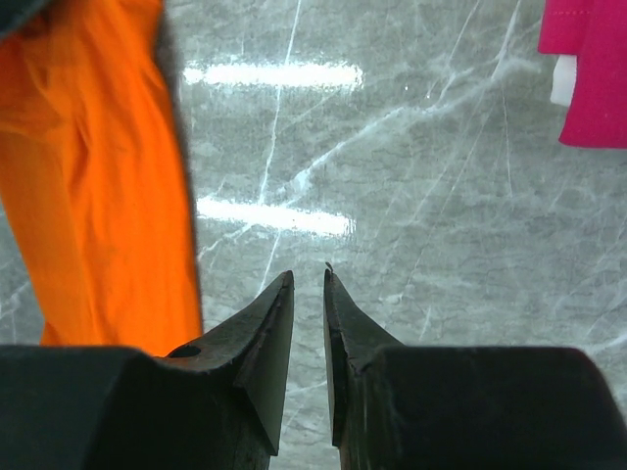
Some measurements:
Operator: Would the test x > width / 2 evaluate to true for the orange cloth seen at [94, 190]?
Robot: no
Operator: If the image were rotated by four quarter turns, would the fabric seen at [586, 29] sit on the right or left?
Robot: right
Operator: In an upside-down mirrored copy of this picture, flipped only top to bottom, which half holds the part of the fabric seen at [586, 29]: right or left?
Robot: right
